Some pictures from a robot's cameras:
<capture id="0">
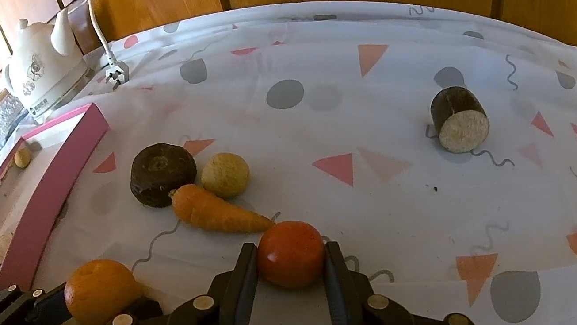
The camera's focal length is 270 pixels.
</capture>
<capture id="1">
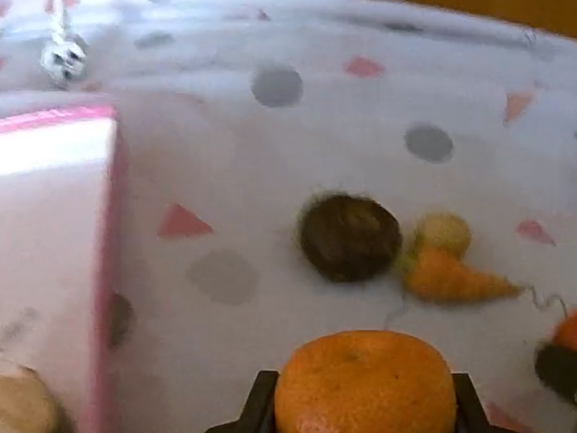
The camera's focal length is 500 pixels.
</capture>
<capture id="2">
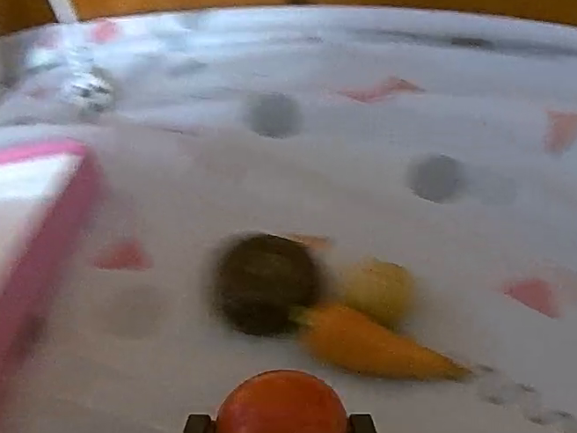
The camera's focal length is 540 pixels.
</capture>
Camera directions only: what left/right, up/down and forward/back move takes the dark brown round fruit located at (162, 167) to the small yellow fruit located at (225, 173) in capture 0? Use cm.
4.1 centimetres to the right / 0.4 centimetres down / 0.6 centimetres back.

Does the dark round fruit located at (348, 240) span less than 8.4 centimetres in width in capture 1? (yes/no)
Yes.

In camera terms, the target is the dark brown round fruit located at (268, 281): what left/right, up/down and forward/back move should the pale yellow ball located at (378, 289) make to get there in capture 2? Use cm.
3.9 centimetres to the left / 0.3 centimetres up / 0.6 centimetres forward.

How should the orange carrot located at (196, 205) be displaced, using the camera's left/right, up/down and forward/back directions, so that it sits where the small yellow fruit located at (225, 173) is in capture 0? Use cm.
1.3 centimetres to the right / 1.6 centimetres up / 1.0 centimetres forward.

